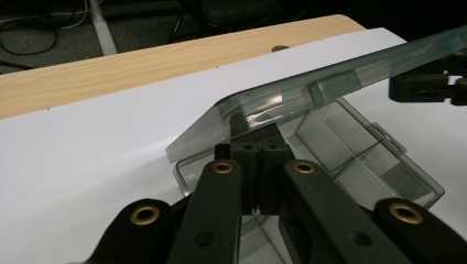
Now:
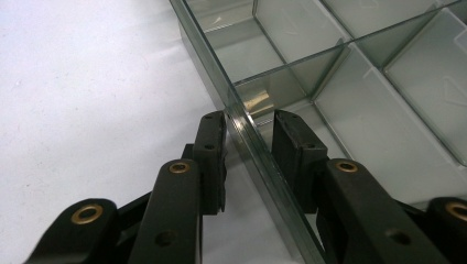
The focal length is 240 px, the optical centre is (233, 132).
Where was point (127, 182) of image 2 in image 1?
out of view
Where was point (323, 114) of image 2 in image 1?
[268, 234]
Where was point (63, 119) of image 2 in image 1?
hidden
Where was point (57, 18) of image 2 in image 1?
[95, 175]
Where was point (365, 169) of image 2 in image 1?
on the gripper
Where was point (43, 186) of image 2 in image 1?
out of view
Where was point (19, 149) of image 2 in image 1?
out of view
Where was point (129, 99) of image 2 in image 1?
hidden
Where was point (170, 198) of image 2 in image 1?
on the gripper
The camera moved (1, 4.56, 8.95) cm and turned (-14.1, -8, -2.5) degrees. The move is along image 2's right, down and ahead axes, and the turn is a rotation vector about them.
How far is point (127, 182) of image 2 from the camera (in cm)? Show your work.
Match in image 1: out of view, so can't triangulate
Depth by eye ≈ 10.4 cm
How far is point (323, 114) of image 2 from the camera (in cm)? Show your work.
Match in image 1: (268, 234)
Lens distortion: small
With the camera's turn undone = (268, 234) rotated by (14.1, 8, 2.5) degrees = (296, 174)
Parallax in y = 174 - 114 = 60 px
Pixels from centre = 174 - 132 = 42 px
Depth = (focal length · move down - pixels from centre · move ahead) / parallax = (240 · 4.56 - 42 · 8.95) / 60 = (1094.4 - 375.9) / 60 = 718.5 / 60 = 12.0 cm
